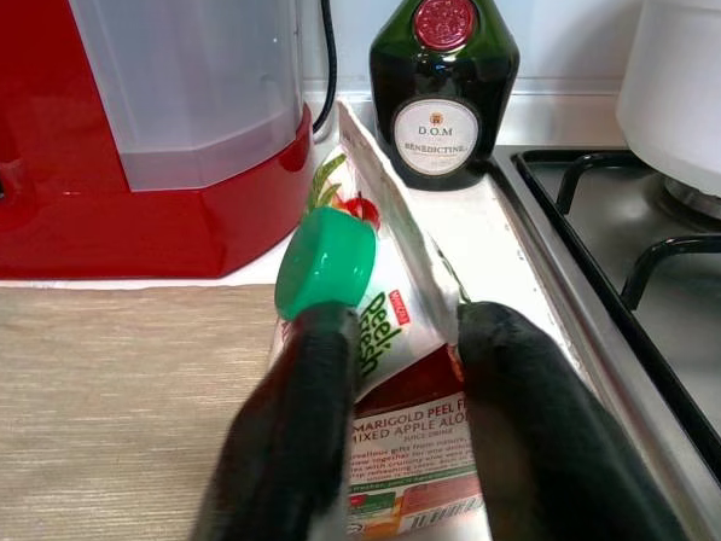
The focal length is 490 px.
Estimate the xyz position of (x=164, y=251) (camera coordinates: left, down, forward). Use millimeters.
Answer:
(98, -9, 248)

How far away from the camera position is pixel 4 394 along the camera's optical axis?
0.656 ft

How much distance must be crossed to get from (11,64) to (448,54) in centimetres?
22.6

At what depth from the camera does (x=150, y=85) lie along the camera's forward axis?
0.210 metres

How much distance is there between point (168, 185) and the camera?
23.3 centimetres

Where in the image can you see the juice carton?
(390, 401)

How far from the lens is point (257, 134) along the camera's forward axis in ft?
0.866

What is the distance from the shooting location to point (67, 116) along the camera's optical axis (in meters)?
0.209

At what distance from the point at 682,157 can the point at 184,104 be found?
0.789 ft

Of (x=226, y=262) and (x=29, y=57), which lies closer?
(x=29, y=57)

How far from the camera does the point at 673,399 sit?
0.609ft

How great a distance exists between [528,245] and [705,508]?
168mm

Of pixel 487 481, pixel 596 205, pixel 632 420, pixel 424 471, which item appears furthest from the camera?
pixel 596 205

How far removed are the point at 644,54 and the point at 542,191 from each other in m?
0.098

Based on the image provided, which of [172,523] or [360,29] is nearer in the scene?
[172,523]

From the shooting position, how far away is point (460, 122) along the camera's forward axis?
0.319 meters

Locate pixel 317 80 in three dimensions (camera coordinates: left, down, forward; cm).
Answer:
(3.5, -15.5, 39.7)

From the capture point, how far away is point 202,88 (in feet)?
0.739
